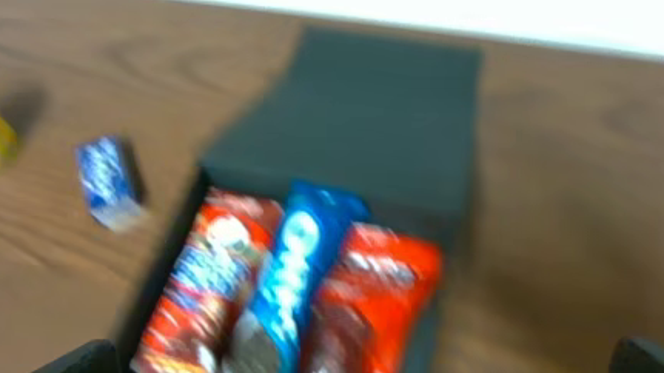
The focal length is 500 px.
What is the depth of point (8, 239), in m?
0.439
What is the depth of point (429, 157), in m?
0.393
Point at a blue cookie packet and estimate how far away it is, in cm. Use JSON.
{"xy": [110, 190], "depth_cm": 43.2}
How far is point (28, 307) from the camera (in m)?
0.406
